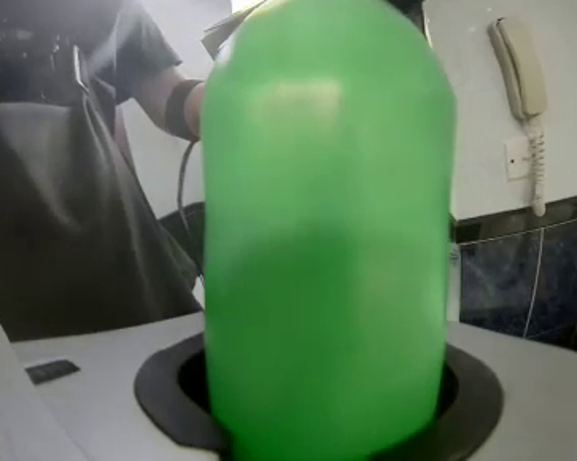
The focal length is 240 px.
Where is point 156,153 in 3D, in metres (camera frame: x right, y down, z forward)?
(-0.966, -0.517, 1.589)

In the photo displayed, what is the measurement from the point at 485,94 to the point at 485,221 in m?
0.296

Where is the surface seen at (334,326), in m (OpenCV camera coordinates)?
(0.009, 0.021, 0.050)

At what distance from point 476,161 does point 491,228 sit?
173mm

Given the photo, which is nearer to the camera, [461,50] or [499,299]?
[461,50]

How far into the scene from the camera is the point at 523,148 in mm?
353

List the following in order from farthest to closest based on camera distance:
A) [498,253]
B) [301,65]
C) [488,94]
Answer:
1. [498,253]
2. [488,94]
3. [301,65]

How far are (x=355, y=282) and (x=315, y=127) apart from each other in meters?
0.033

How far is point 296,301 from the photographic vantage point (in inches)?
2.05

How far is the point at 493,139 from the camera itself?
0.381 metres

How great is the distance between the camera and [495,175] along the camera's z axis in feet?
1.347

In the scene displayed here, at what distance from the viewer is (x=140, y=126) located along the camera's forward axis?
1457 millimetres

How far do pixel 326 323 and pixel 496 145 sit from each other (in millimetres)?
585

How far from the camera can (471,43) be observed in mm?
314

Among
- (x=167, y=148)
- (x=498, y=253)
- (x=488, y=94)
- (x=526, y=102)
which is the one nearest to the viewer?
(x=526, y=102)

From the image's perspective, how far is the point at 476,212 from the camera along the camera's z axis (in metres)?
0.460

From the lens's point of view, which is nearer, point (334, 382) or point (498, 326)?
point (334, 382)

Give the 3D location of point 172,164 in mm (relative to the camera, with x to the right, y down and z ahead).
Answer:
(-876, -460, 1683)

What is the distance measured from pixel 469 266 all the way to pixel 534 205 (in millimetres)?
218

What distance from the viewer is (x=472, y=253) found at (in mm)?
502

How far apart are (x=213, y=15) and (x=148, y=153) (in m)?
1.039

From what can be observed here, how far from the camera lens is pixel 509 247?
0.461 meters

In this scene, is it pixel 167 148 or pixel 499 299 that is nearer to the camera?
pixel 499 299
